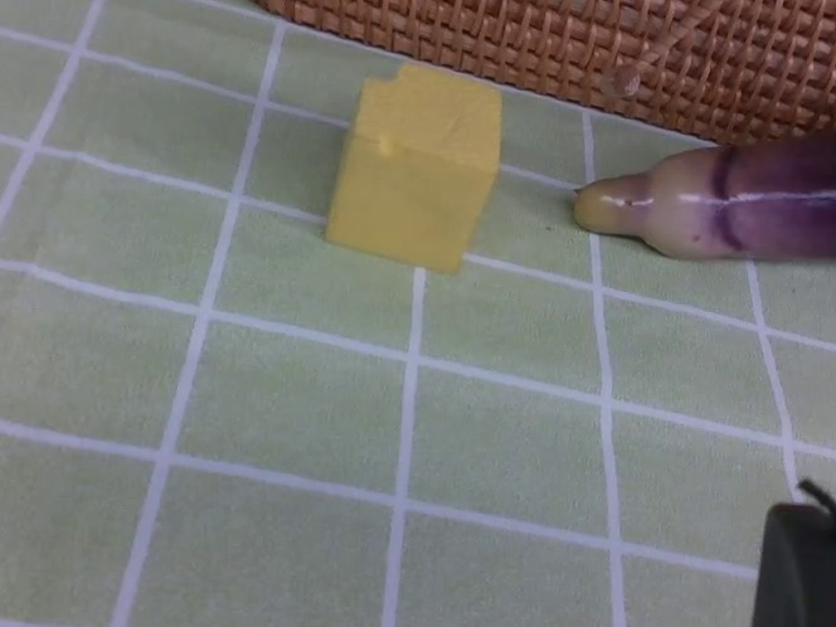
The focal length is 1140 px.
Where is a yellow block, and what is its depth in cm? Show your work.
Position in the image: (419, 160)
Opposite edges: (394, 258), (444, 72)
Size in pixels = √((444 − 394)² + (258 − 72)²) = 193 px
Actual size ≈ 4.7 cm
Distance from the camera = focal length × actual size / size in pixels = 1140 × 4.7 / 193 = 27.8 cm
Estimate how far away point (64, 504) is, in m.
0.207
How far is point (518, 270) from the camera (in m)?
0.297
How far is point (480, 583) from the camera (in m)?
0.229
